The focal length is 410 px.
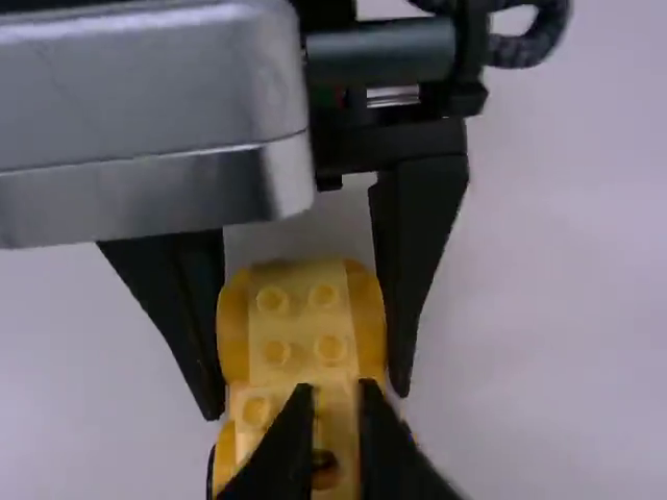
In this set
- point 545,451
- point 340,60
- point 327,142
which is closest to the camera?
point 340,60

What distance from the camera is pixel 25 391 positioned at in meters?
0.154

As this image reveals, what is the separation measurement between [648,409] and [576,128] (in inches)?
5.53

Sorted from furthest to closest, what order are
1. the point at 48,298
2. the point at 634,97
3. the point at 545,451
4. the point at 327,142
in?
the point at 634,97 > the point at 48,298 > the point at 545,451 > the point at 327,142

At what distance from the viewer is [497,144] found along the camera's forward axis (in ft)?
0.687

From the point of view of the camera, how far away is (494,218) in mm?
188

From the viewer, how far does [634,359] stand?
15.6 centimetres

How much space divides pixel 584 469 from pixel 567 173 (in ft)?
0.434

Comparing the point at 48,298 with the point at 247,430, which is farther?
the point at 48,298

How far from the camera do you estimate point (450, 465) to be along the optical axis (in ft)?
0.459

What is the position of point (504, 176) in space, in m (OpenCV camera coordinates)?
(0.083, -0.038, 0.199)

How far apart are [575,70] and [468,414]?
0.209m

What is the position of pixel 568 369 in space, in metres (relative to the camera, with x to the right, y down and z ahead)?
(0.089, 0.044, 0.155)

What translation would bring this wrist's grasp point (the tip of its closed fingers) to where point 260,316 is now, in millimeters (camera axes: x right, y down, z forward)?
(-21, -18, 18)

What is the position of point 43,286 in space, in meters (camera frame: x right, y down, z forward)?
(-0.126, 0.014, 0.175)

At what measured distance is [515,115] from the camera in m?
0.219

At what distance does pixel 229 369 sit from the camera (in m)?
0.112

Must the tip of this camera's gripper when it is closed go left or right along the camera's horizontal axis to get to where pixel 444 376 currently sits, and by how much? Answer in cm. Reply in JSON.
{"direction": "right", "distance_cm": 4.1}

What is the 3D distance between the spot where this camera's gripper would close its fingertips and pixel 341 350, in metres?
0.016

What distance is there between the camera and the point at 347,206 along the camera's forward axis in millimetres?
192

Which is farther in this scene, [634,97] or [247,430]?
[634,97]

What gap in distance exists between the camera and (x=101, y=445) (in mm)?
145

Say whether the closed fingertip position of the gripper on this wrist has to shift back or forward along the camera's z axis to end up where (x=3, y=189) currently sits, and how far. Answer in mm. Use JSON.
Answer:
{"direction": "back", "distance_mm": 36}

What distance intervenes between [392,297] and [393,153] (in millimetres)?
42

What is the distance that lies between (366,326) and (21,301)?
15.2 centimetres

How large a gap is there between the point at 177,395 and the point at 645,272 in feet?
0.651
